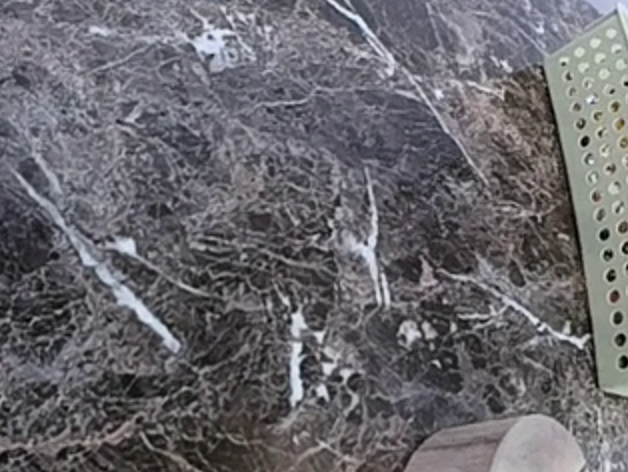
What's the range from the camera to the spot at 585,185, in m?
0.470 metres
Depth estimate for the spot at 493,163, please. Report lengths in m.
0.422 metres
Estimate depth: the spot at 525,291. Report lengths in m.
0.399 metres
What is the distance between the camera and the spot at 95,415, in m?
0.210 metres
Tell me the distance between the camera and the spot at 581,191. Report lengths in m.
0.472 metres
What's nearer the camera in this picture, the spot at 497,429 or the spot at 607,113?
the spot at 497,429
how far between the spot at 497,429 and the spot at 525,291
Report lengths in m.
0.142 metres
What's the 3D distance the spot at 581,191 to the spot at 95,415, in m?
0.383 metres
